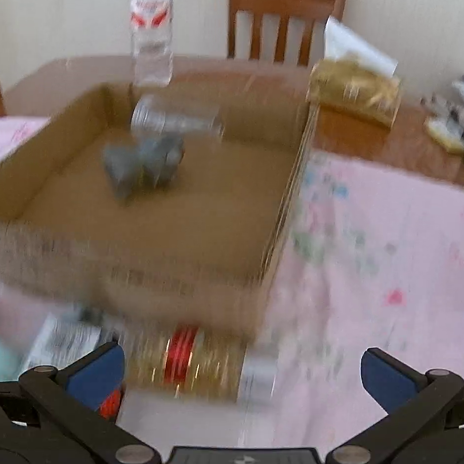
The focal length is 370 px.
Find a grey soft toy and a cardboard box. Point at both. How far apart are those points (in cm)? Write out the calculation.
Grey soft toy: pixel (150, 163), depth ≈ 29.7 cm
Cardboard box: pixel (191, 250), depth ≈ 28.4 cm
Difference in the image plane ≈ 8.4 cm
Depth difference = 29.7 - 28.4 = 1.3 cm
Distance = sqrt(difference in the image plane^2 + depth difference^2) = sqrt(8.4^2 + 1.3^2) = 8.5 cm
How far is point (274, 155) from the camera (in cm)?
37.8
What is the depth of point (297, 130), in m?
0.367
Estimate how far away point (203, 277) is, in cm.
18.7
